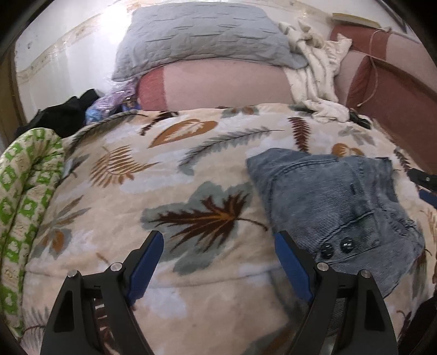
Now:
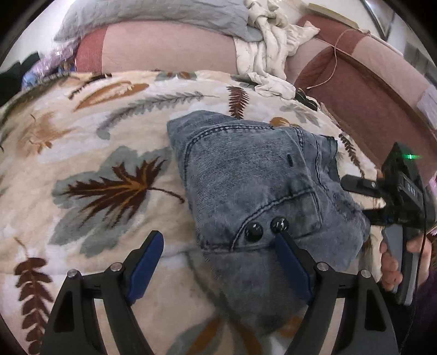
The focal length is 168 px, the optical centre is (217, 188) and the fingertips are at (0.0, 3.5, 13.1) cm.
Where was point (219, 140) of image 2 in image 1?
[297, 176]
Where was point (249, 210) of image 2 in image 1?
[324, 234]
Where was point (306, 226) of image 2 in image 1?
[367, 243]
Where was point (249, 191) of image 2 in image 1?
[323, 218]
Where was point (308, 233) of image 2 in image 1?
[369, 249]
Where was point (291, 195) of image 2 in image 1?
[356, 219]
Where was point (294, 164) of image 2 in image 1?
[356, 192]
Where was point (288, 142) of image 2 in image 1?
[350, 173]
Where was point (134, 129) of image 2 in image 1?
[216, 166]
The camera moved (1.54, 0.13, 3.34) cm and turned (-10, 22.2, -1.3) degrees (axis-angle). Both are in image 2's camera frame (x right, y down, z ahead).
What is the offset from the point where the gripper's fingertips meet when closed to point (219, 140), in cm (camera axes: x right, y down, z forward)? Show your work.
Match in image 1: (297, 176)
Lens distortion: small
Corrected for the turn = (297, 176) rotated by (10, -22.2, 1.3) degrees = (228, 149)
Shift in x = 228 - 219 = 9 px, too small to triangulate
Estimated depth ≈ 14.3 cm
Right of the camera = (x - centre x) * depth / focal length = (219 - 217) * 14.3 / 168 = 0.2 cm
Down from the camera = (y - centre y) * depth / focal length = (140 - 188) * 14.3 / 168 = -4.1 cm
Offset = (right, down, depth) - fingertips = (0.2, -4.1, 14.3) - (0.0, 3.5, 13.1) = (0.2, -7.6, 1.2) cm
Would the fingertips close on that exact spot? no
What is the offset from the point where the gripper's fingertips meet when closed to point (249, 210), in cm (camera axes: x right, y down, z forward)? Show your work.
Match in image 1: (324, 234)
Lens distortion: too large to triangulate
Estimated depth ≈ 11.7 cm
Right of the camera = (x - centre x) * depth / focal length = (249 - 217) * 11.7 / 168 = 2.2 cm
Down from the camera = (y - centre y) * depth / focal length = (210 - 188) * 11.7 / 168 = 1.5 cm
Offset = (right, down, depth) - fingertips = (2.2, 1.5, 11.7) - (0.0, 3.5, 13.1) = (2.2, -2.0, -1.4) cm
Would the fingertips close on that exact spot? no
